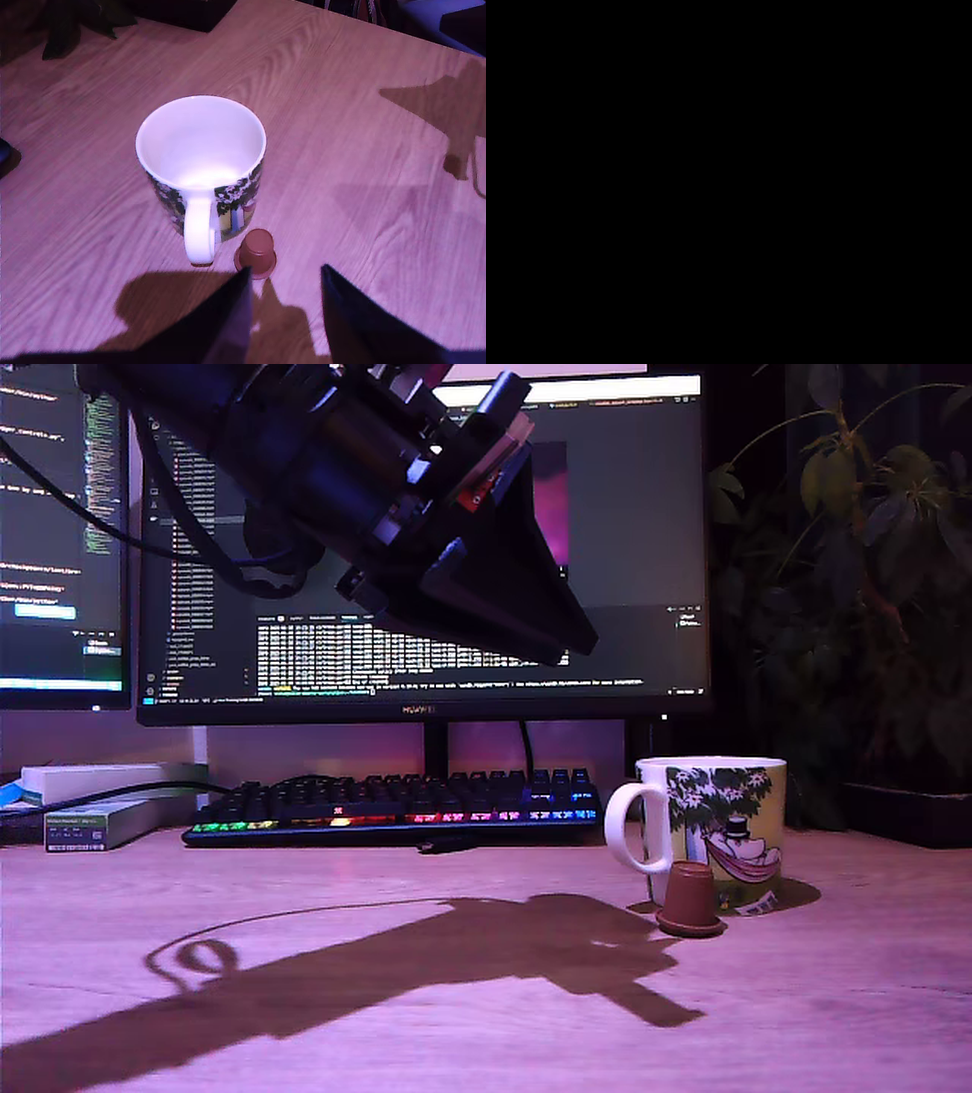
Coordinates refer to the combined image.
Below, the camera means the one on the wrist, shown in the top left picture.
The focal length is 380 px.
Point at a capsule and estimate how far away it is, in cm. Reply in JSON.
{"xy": [257, 250], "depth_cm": 24.9}
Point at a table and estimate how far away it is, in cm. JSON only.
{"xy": [377, 158], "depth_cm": 34.3}
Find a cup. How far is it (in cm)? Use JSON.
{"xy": [201, 158], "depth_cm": 29.9}
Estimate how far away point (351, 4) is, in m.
1.071
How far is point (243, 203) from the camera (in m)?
0.252
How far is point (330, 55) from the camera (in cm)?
43.2
